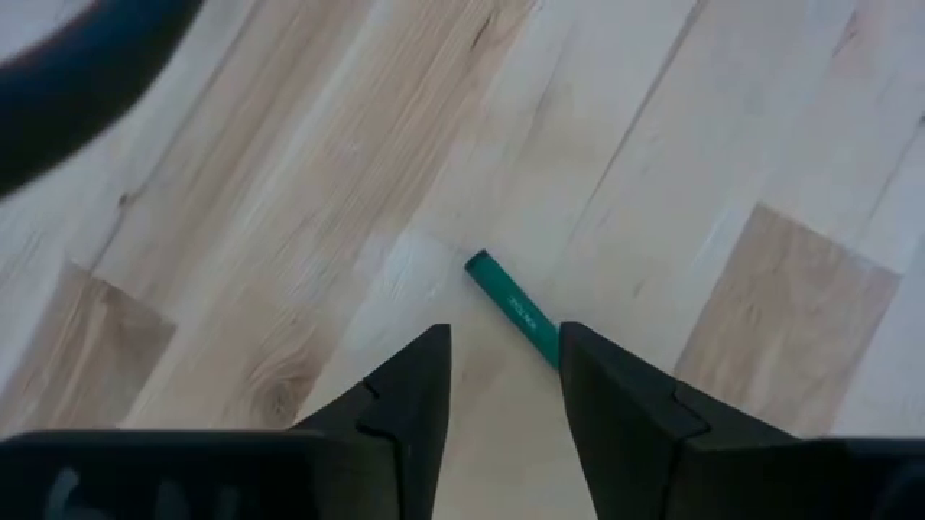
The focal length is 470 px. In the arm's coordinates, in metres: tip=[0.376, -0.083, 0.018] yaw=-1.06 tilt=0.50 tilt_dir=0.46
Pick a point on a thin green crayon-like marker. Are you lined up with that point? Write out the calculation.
Thin green crayon-like marker: at (513, 306)
Going straight down, the gripper lands at: (497, 343)
Gap right in the image ≈ 0.005 m
Gap up in the image ≈ 0.011 m
Image right, in the arm's axes = (cos(yaw), sin(yaw)) = (cos(-1.06), sin(-1.06)) = (0.489, -0.872)
Image up, in the arm's axes = (-sin(yaw), cos(yaw)) = (0.872, 0.489)
Move = gap right × image right + gap up × image up = 0.005 × (0.489, -0.872) + 0.011 × (0.872, 0.489) = (0.012, 0.001) m
Target = tip + move = (0.376, -0.083) + (0.012, 0.001) = (0.388, -0.082) m
Distance to move = √(0.012² + 0.001²) = 0.012 m
Lined up (within 0.02 m)? 0.012 < 0.02, so yes
